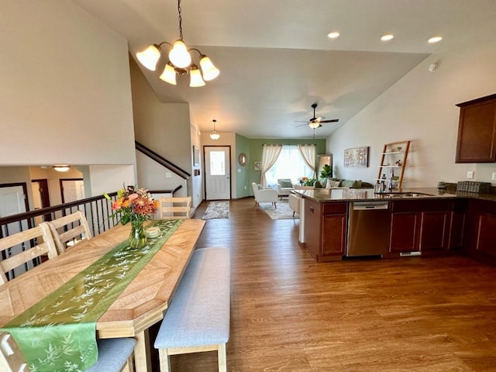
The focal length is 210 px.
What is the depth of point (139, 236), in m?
1.61
